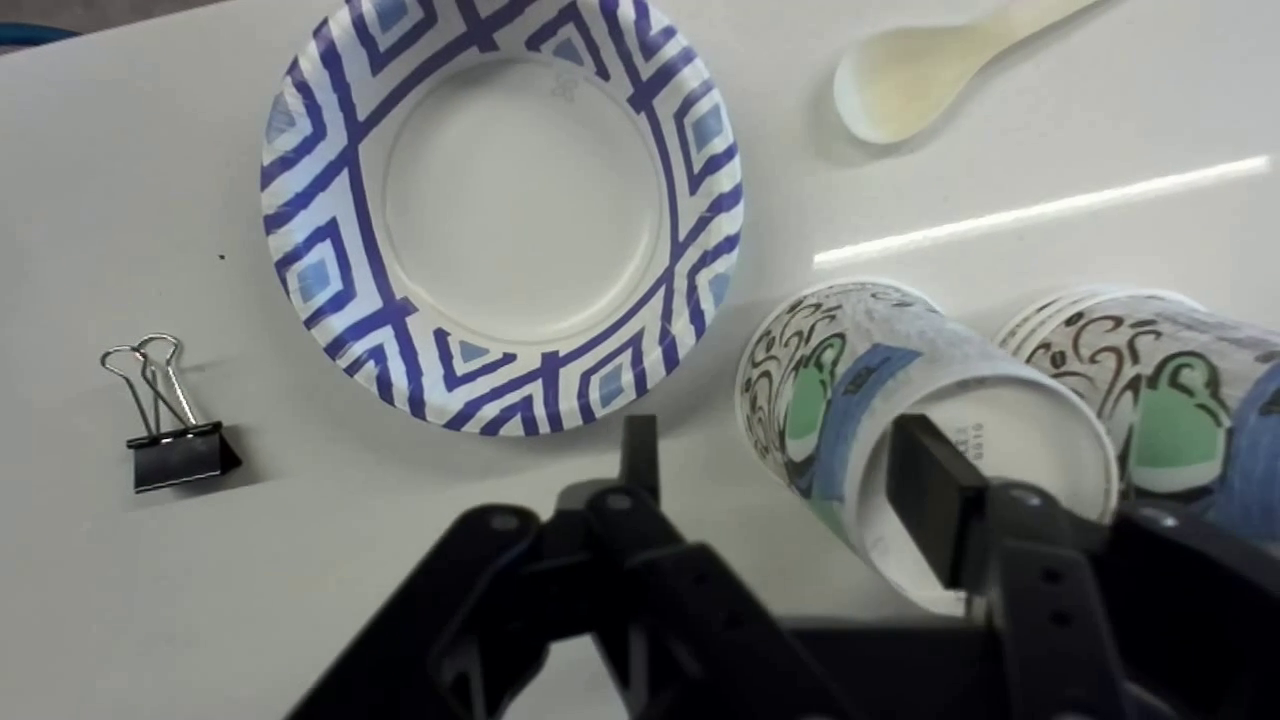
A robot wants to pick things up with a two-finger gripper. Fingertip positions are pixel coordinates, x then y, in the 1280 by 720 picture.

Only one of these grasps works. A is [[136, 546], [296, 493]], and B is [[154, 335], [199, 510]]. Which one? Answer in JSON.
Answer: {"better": "B", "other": "misses"}

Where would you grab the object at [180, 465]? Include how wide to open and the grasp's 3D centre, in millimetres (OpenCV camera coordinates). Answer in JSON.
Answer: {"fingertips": [[98, 455], [275, 421]], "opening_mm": 68, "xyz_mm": [-172, 27, 275]}

